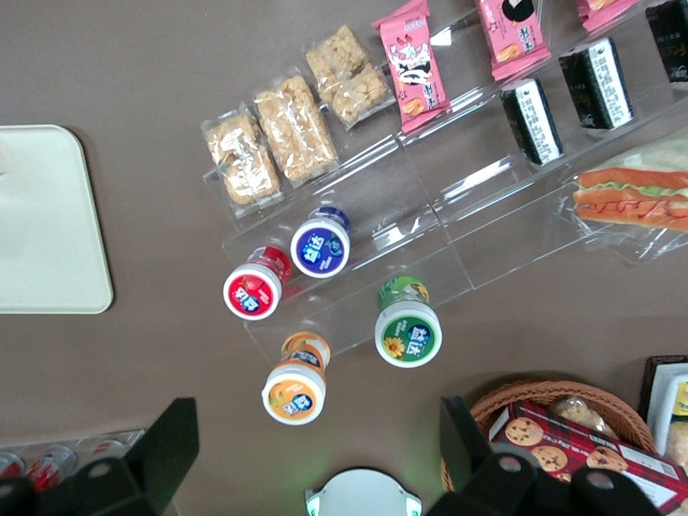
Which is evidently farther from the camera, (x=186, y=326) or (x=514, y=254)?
(x=186, y=326)

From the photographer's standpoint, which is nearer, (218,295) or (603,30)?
(603,30)

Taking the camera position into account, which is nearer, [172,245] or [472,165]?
[472,165]

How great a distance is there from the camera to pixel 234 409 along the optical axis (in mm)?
654

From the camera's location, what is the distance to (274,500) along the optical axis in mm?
709

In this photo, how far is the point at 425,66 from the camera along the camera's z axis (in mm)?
429

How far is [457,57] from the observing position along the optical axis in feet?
1.574

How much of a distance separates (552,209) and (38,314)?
751 mm

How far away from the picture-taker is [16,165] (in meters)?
0.554

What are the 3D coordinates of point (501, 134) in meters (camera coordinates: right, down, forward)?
(0.187, -0.151, 0.504)

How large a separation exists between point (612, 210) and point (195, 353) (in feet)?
1.856

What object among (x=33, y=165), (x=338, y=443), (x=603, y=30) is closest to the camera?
(x=603, y=30)

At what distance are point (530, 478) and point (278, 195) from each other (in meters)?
0.448

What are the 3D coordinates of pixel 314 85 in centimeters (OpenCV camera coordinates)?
(-4.1, -20.7, 49.4)

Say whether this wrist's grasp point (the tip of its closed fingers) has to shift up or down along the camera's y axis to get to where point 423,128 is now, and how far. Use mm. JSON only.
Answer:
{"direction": "up", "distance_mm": 192}

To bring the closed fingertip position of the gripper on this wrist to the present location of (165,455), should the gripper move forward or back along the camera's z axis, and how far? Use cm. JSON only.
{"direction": "back", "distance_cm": 4.0}

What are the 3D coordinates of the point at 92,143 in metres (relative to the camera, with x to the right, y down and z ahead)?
(-0.337, -0.152, 0.540)

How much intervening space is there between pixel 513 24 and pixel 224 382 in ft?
1.974

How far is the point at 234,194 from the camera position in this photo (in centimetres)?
49.3

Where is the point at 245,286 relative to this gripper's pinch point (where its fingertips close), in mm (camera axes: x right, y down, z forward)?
(-90, -26, 246)

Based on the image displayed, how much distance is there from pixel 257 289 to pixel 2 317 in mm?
502

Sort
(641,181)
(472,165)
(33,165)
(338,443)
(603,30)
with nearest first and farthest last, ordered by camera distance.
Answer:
(641,181) < (603,30) < (472,165) < (33,165) < (338,443)

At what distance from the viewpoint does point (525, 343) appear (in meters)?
0.588

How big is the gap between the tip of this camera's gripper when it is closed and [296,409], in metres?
0.230

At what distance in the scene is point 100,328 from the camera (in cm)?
62.5

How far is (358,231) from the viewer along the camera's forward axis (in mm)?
547

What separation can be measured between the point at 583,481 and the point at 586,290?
21.32 inches
